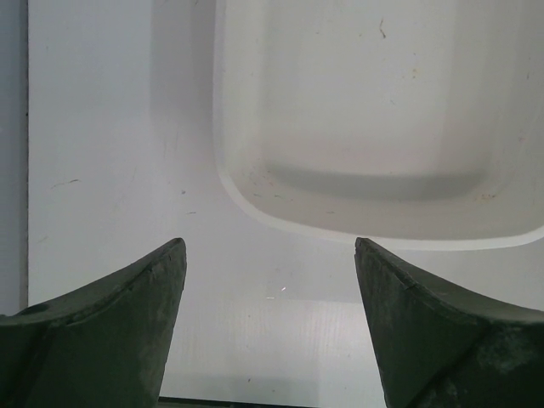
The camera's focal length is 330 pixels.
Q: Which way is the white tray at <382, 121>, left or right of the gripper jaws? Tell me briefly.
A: The white tray at <382, 121>? right.
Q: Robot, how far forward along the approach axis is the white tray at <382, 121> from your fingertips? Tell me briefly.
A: 17.7 centimeters.
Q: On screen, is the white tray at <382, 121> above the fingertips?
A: Yes.
